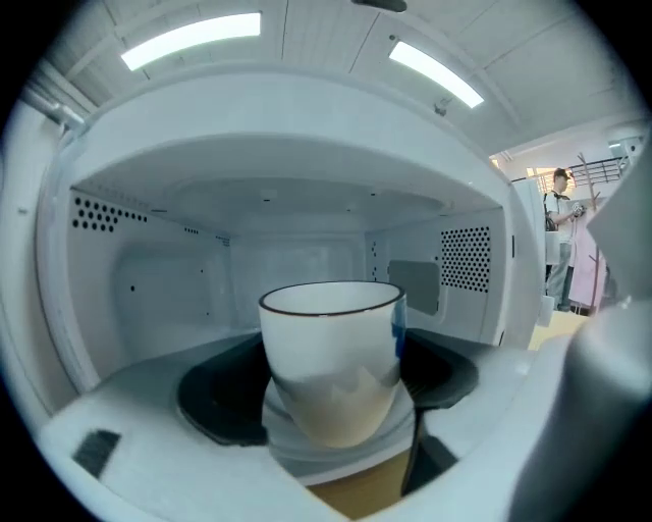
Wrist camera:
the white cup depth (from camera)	5.3 cm.
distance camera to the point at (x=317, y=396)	5.6 cm.
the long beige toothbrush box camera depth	No long beige toothbrush box visible.
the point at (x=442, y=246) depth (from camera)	15.8 cm.
